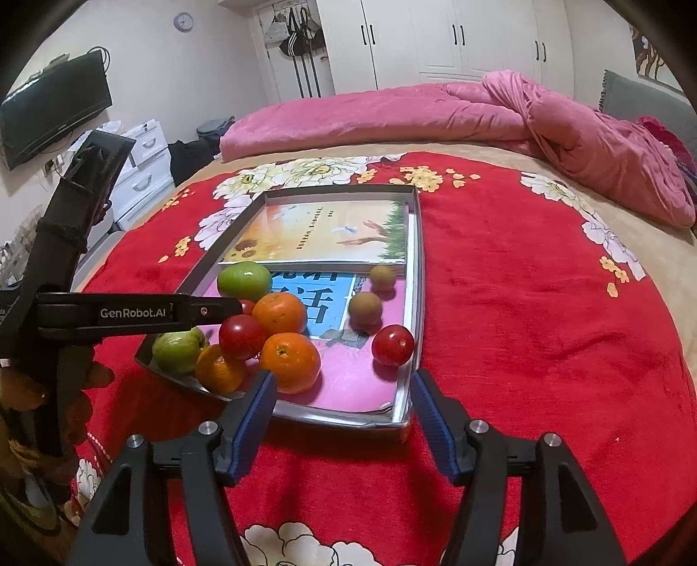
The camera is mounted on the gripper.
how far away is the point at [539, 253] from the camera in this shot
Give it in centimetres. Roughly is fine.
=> About 23 centimetres.
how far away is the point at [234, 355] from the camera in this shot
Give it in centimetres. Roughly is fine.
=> About 17 centimetres.
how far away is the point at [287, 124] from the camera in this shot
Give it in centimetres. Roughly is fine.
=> About 64 centimetres.
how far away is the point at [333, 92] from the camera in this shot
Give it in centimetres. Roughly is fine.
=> About 243 centimetres.
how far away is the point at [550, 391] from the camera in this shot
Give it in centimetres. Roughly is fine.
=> About 14 centimetres.
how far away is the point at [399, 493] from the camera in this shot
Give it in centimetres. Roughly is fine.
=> About 12 centimetres.
